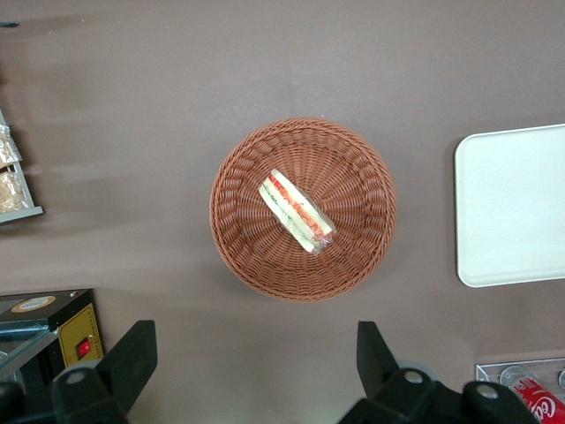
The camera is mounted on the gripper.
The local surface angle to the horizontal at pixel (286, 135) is 65°.
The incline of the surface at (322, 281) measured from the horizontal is 51°.
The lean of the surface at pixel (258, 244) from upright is 87°.
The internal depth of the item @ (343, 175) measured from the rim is 4.5 cm.
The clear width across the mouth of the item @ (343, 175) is 27.2 cm.
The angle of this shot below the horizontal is 80°.
